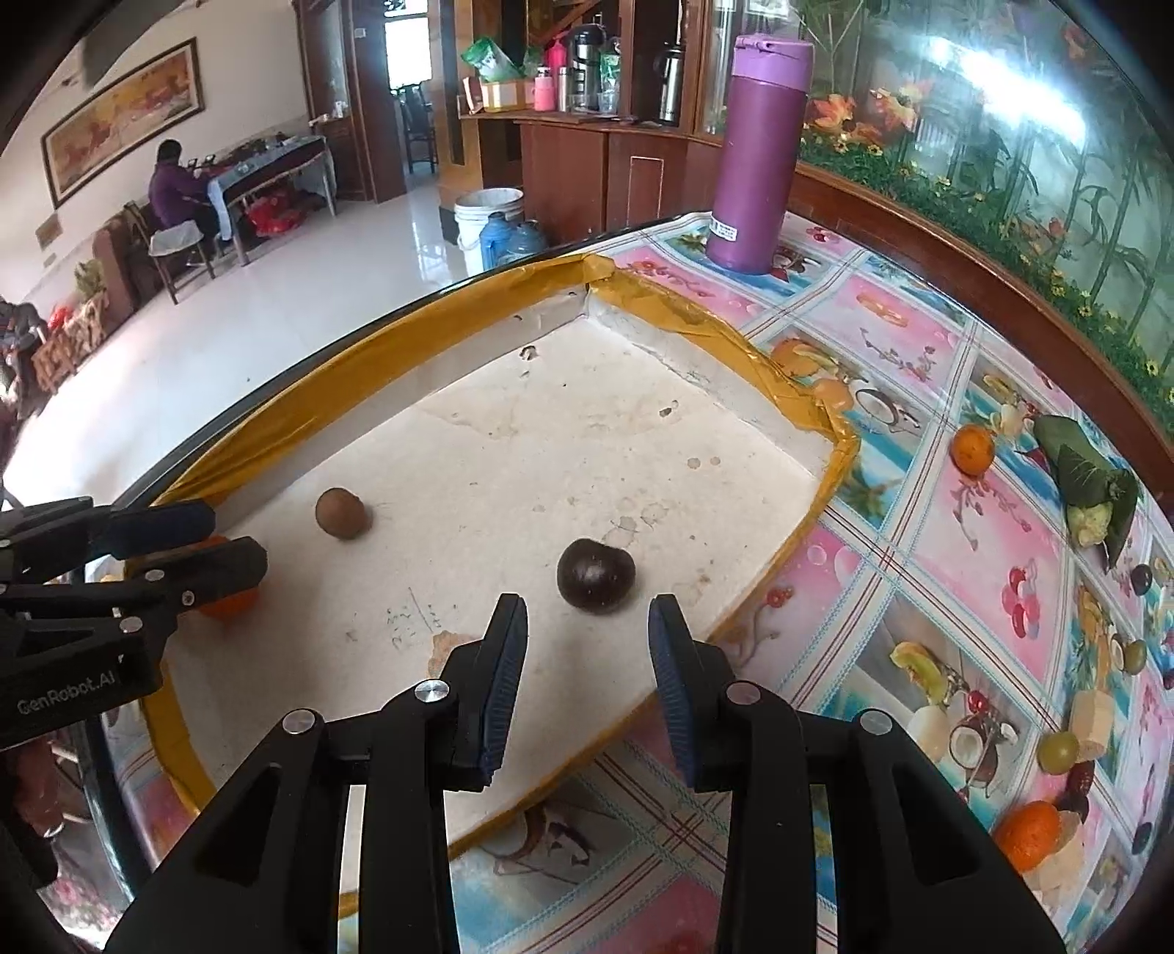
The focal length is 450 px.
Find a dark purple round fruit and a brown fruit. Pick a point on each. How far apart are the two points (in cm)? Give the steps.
Dark purple round fruit: pixel (596, 574), depth ≈ 14.9 cm
Brown fruit: pixel (340, 511), depth ≈ 16.8 cm
Difference in the image plane ≈ 10.7 cm
Depth difference = 16.8 - 14.9 = 1.9 cm
Distance = sqrt(difference in the image plane^2 + depth difference^2) = sqrt(10.7^2 + 1.9^2) = 10.9 cm
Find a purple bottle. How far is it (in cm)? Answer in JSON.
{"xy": [760, 194], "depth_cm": 28.0}
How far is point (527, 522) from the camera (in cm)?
18.5
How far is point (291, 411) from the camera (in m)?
0.18
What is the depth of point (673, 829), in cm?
11.6
